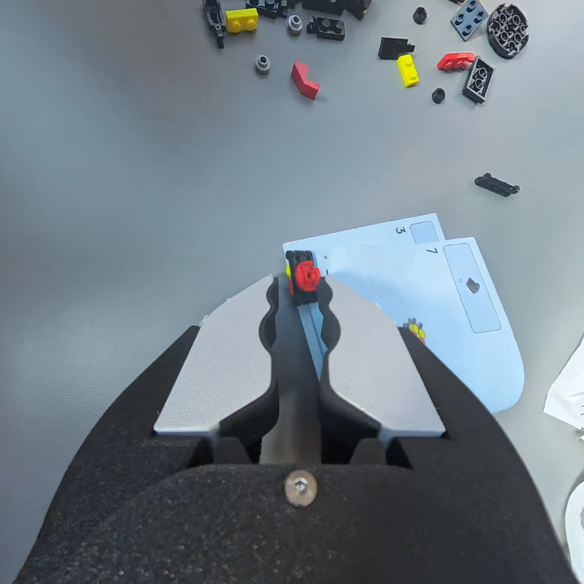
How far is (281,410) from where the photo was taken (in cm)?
14.7

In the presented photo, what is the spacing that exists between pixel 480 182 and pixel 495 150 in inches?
1.16

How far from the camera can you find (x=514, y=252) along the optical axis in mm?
184

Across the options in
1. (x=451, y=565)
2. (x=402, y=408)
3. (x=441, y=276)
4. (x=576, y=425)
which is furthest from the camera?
(x=576, y=425)

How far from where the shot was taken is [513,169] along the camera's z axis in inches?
7.30

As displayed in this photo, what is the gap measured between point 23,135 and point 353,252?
6.46 inches

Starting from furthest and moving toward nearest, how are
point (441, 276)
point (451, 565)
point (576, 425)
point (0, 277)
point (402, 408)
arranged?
point (576, 425) → point (441, 276) → point (0, 277) → point (402, 408) → point (451, 565)

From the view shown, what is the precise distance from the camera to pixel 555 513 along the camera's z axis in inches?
7.35

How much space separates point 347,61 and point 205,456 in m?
0.21

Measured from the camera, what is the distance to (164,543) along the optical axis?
0.04 meters

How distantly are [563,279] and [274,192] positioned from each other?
21.9cm

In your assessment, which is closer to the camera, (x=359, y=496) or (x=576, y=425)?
(x=359, y=496)

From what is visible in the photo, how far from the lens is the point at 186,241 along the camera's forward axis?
14.0 cm

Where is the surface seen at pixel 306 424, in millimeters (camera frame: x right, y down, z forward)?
(8, 75, 150)

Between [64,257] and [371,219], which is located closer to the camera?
[64,257]

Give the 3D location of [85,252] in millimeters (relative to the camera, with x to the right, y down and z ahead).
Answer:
(-96, -18, 130)

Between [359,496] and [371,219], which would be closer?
[359,496]

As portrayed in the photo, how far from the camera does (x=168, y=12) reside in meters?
0.14

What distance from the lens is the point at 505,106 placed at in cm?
18.5

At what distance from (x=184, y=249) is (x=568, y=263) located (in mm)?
266

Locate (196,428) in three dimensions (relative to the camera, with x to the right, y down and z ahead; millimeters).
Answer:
(-22, 32, 62)

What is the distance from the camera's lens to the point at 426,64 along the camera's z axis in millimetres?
172

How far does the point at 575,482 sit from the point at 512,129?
0.862 ft
